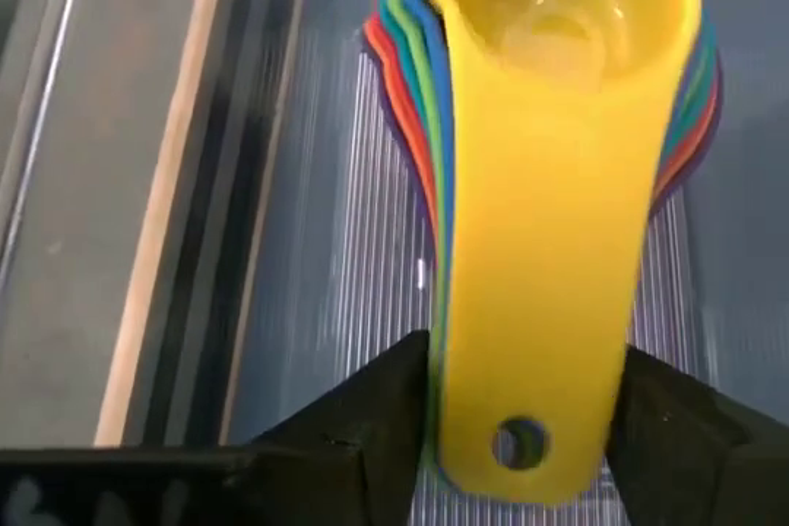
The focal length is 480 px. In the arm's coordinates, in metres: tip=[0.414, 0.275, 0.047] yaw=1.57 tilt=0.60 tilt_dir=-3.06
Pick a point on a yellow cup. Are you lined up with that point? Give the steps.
Yellow cup: at (557, 59)
Going straight down, the gripper lands at: (509, 350)
Offset right in the picture ≈ 0.010 m
Offset up in the picture ≈ 0.052 m
Picture right, in the arm's axes = (cos(yaw), sin(yaw)) = (cos(1.57), sin(1.57)) = (0.001, 1.000)
Picture up, in the arm's axes = (-sin(yaw), cos(yaw)) = (-1.000, 0.001)
Move = offset right × picture right + offset up × picture up = 0.010 × (0.001, 1.000) + 0.052 × (-1.000, 0.001) = (-0.052, 0.010) m
New position = tip + move = (0.414, 0.275) + (-0.052, 0.010) = (0.362, 0.285) m
Distance to move = √((-0.052)² + 0.010²) = 0.053 m
Lined up (within 0.02 m)? 0.053 ≥ 0.02, so no
